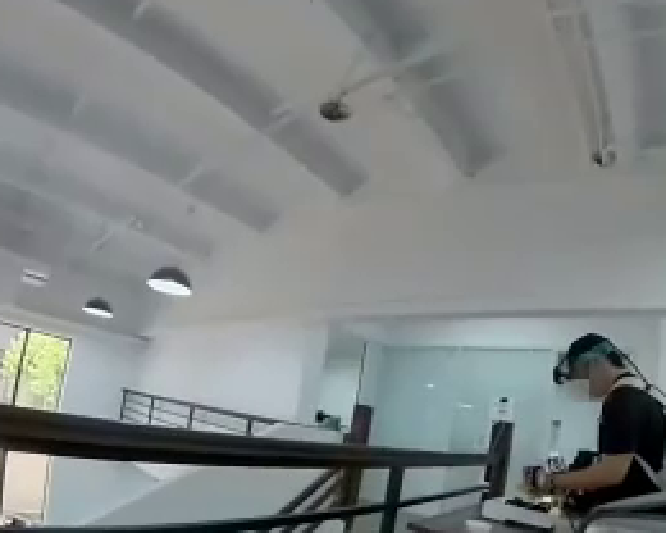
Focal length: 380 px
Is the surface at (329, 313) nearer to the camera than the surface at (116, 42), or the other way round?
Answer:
The surface at (116, 42).
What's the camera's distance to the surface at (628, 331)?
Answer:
About 12.0 feet.
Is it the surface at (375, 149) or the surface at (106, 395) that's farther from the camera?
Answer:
The surface at (106, 395).
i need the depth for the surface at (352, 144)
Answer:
About 12.8 feet.
